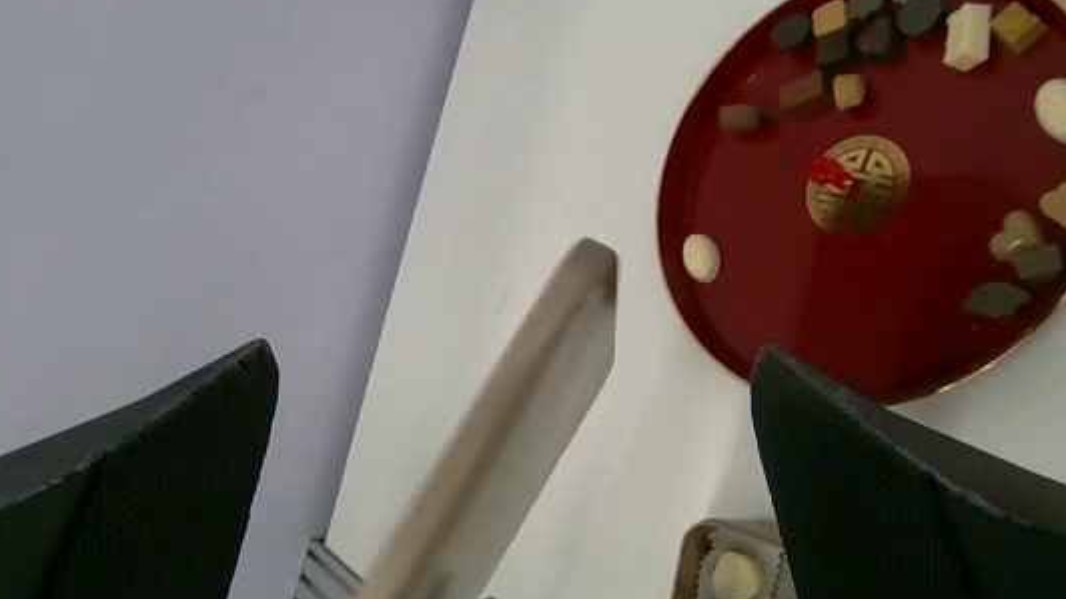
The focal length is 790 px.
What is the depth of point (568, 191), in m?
0.731
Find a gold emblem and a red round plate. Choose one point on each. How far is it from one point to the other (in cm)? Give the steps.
Gold emblem: at (854, 211), depth ~ 51.7 cm
Red round plate: at (868, 307), depth ~ 49.5 cm
Difference across the image ~ 6.2 cm
Depth difference = 51.7 - 49.5 = 2.2 cm
Straight-line distance = sqrt(difference across the image**2 + depth difference**2) = sqrt(6.2**2 + 2.2**2) = 6.6 cm
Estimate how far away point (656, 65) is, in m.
0.686
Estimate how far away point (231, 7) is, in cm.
78.1
